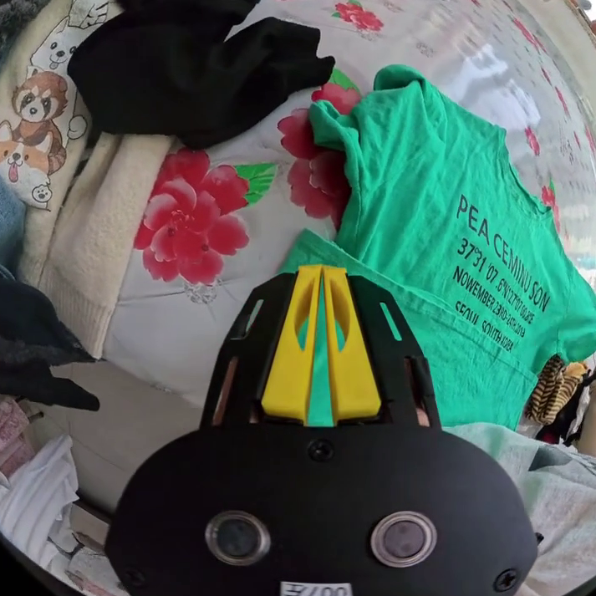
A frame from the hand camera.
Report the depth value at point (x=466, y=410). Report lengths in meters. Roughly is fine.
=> 0.31
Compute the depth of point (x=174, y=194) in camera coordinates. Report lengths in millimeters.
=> 198
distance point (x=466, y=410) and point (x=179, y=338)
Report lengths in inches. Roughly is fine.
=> 17
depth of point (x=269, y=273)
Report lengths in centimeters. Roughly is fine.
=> 23
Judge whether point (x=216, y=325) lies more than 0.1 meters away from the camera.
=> Yep.
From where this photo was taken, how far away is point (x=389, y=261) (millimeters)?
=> 235
